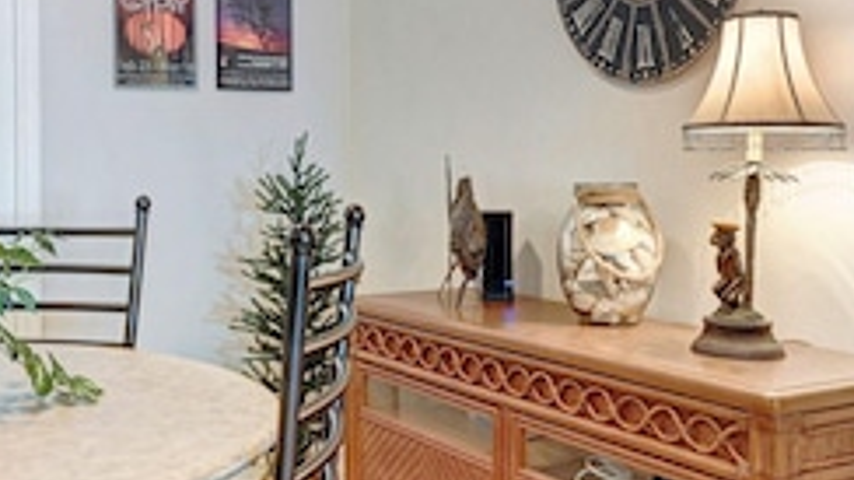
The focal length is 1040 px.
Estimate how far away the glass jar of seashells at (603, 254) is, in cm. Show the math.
Edges: (609, 181), (609, 325)
Real size ~ 32.2 cm
Size in pixels = 325 - 181 = 144 px
Distance from the camera = focal length * real size / size in pixels = 1040 * 32.2 / 144 = 232.6 cm
